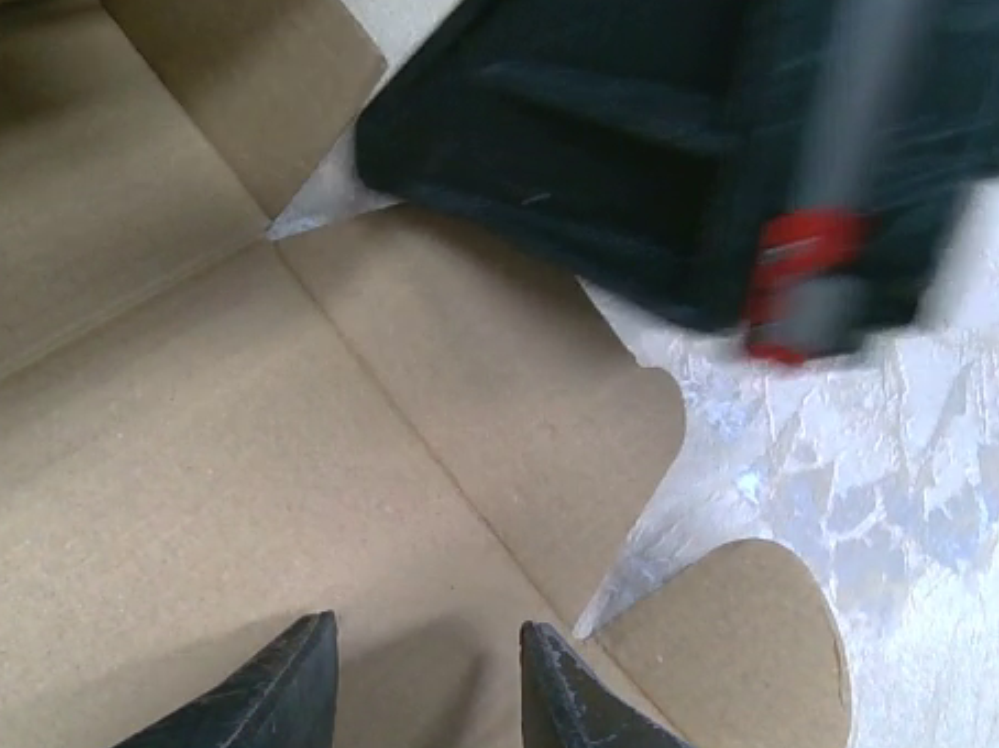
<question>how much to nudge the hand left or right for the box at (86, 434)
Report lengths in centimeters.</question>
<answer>Left by 5.7 cm</answer>
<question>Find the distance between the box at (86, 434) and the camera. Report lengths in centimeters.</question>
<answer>14.3 cm</answer>
